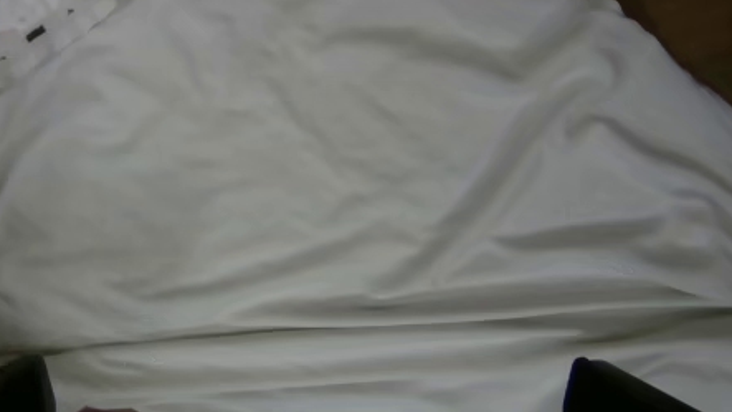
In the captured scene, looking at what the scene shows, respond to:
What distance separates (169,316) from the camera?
372 millimetres

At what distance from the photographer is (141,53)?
12.56 inches

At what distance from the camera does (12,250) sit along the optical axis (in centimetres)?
37.1

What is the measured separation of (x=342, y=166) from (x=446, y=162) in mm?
63

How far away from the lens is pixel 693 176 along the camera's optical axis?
1.026ft

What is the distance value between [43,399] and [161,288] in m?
0.293

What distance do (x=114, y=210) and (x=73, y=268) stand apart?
0.060 m

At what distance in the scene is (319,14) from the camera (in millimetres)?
304

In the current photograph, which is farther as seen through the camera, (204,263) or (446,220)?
(204,263)

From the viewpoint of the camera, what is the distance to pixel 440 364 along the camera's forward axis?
0.364m

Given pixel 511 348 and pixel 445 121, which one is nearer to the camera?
pixel 445 121

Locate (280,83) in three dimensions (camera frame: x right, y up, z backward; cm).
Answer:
(-5.2, 7.4, -31.8)

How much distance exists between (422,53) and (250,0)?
10.5cm

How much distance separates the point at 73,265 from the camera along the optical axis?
370mm

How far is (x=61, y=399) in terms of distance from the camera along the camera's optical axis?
38.8 centimetres

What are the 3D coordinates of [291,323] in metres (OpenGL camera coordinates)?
(-0.051, -0.079, -0.363)

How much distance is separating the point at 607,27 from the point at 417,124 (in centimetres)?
11.3

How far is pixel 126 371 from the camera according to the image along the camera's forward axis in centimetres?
38.2

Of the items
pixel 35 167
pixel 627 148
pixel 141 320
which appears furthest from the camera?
pixel 141 320

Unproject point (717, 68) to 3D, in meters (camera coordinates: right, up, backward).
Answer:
(0.186, 0.073, -0.296)

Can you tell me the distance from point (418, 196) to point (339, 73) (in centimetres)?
8.8

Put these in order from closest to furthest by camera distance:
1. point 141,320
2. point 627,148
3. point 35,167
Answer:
point 627,148
point 35,167
point 141,320
